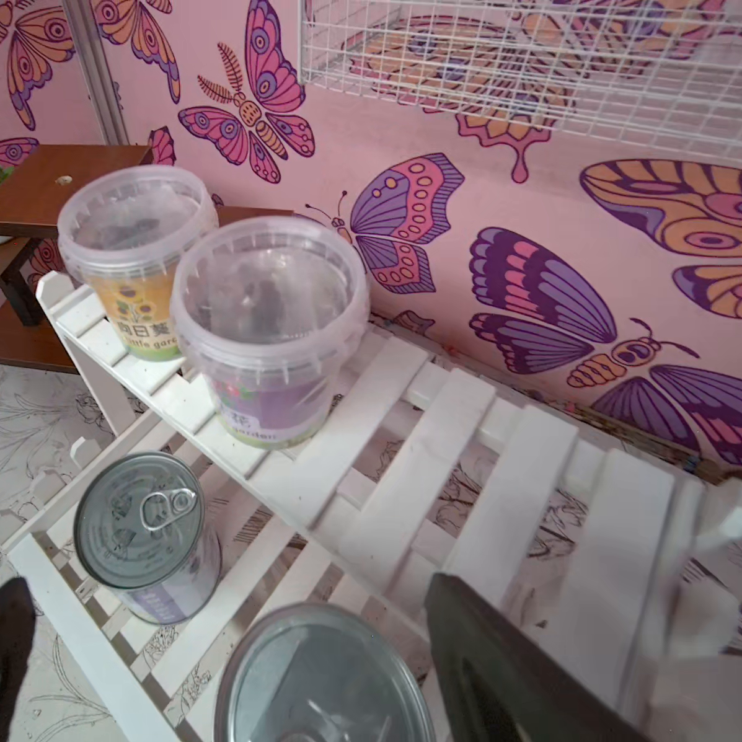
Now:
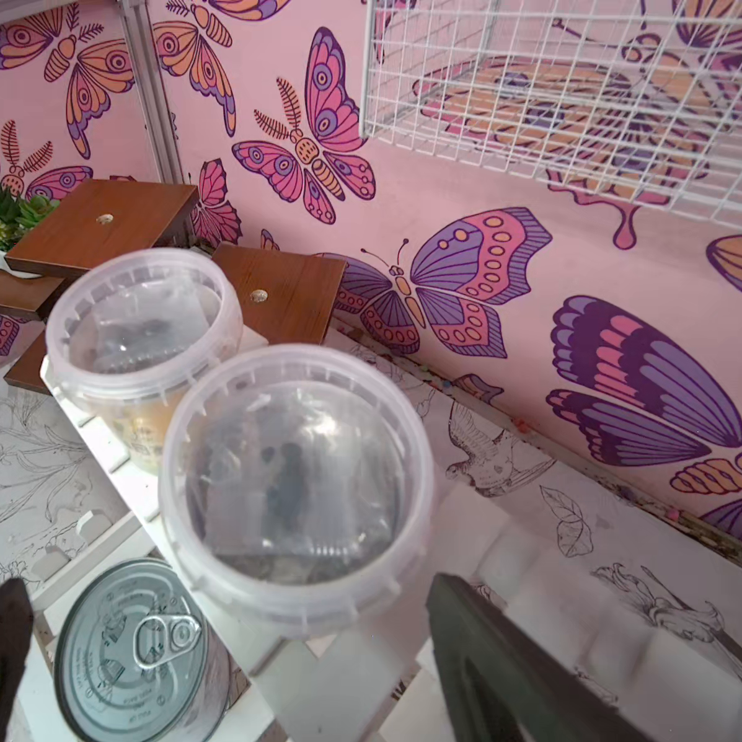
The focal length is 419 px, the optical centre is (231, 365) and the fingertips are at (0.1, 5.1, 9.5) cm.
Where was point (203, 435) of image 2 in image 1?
[198, 287]
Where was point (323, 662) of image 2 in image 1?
[298, 461]
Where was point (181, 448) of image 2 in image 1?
[184, 295]
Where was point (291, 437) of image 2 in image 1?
[265, 277]
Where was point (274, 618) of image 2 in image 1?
[266, 372]
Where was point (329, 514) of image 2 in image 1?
[298, 318]
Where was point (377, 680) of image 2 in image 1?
[338, 462]
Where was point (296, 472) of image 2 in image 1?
[272, 296]
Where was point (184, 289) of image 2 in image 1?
[166, 197]
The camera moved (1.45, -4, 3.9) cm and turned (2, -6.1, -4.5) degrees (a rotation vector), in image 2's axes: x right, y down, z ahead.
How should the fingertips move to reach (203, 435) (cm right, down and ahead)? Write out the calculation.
Match in image 1: (198, 287)
Lens distortion: small, but non-square pixels can throw off triangulation
Depth ≈ 11.0 cm
Right of the camera = (x − centre x) × depth ÷ focal length = (203 − 231) × 11.0 ÷ 419 = -0.7 cm
Down from the camera = (y − centre y) × depth ÷ focal length = (435 − 365) × 11.0 ÷ 419 = 1.8 cm
From the fingertips = (right, down, depth) − fingertips = (-0.7, 1.8, 11.0) − (0.1, 5.1, 9.5) = (-0.8, -3.3, 1.5) cm
Would the fingertips close on that exact spot? no
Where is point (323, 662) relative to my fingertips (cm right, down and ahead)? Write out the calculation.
Match in image 1: (298, 461)
Lens distortion: small
Without the rotation = (298, 461) rotated by (-2, 6.1, 4.5) degrees = (337, 486)
Shift in y = 486 − 662 = -176 px
Pixels from centre = 486 − 365 = 121 px
Depth = (focal length × move down − pixels from centre × move ahead) ÷ shift = (419 × (-4) − 121 × 3.9) ÷ (-176) = (-1676 − 471.9) ÷ (-176) = -2147.9 ÷ (-176) = 12.2 cm
Right of the camera ≈ 2.7 cm
Down from the camera ≈ 8.1 cm
From the fingertips = (right, down, depth) − fingertips = (2.7, 8.1, 12.2) − (0.1, 5.1, 9.5) = (2.6, 3.0, 2.7) cm
Would the fingertips close on that exact spot? no
